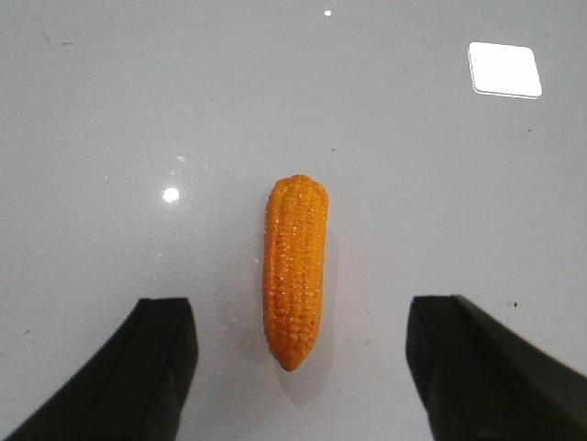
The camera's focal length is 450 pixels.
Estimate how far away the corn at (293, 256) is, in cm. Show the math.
Real span ≈ 13.4 cm
Opposite edges: (287, 369), (299, 175)
Span in pixels = sqrt((299 - 287)^2 + (369 - 175)^2) = 194 px
Distance from the camera = focal length * real span / span in pixels = 450 * 13.4 / 194 = 31.1 cm
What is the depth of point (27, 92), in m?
0.41
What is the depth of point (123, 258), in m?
0.34
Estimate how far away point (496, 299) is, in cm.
33.6
